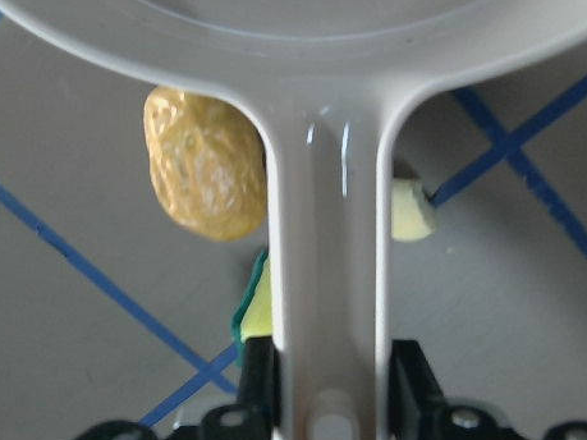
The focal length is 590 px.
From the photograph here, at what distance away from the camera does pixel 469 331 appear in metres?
0.352

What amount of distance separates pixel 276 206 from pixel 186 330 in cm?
23.2

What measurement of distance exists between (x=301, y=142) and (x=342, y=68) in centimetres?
2.4

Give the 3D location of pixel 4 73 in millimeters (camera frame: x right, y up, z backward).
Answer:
(-151, 77, -310)

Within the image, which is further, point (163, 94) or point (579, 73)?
point (579, 73)

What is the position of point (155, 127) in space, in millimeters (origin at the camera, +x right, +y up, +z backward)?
(-61, 41, -263)

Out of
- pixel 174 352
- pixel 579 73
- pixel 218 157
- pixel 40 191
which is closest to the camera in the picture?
pixel 218 157

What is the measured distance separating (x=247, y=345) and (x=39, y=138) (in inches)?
9.10

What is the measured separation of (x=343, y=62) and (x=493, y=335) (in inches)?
9.69

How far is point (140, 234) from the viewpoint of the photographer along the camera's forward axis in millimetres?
340

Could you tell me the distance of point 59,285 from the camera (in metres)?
0.354

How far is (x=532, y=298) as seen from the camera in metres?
0.343

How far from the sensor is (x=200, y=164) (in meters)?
0.256

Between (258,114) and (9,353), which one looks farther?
(9,353)

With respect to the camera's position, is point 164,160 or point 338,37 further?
point 164,160

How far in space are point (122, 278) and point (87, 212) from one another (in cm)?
4.4

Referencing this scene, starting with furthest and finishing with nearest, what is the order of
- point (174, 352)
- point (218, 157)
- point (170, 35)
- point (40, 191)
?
point (174, 352)
point (40, 191)
point (218, 157)
point (170, 35)

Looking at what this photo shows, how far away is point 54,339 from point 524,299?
0.942ft

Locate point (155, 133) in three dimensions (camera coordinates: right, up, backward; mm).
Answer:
(-61, 38, -263)

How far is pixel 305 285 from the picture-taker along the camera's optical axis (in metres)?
0.149

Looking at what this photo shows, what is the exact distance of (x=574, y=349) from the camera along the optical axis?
35.2 centimetres

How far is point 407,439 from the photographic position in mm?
128

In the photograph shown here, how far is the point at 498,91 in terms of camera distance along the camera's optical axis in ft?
1.001
